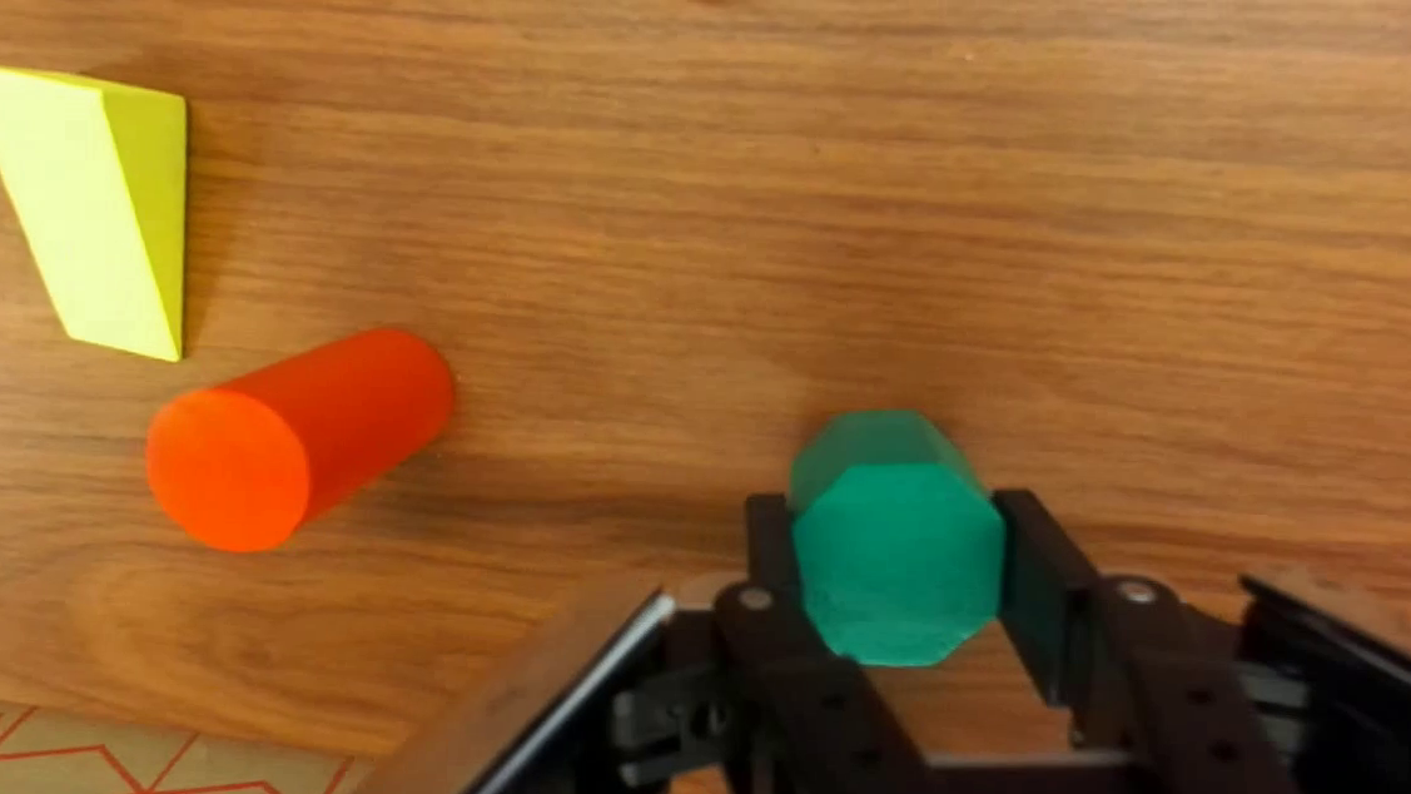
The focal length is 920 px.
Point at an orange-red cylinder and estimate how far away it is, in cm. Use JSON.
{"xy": [303, 438], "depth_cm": 16.4}
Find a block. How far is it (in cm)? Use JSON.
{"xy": [898, 569], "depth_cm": 16.2}
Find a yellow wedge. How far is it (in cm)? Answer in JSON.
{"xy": [90, 208], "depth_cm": 20.3}
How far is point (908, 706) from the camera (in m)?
0.24
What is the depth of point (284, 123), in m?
0.21
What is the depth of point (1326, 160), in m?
0.19
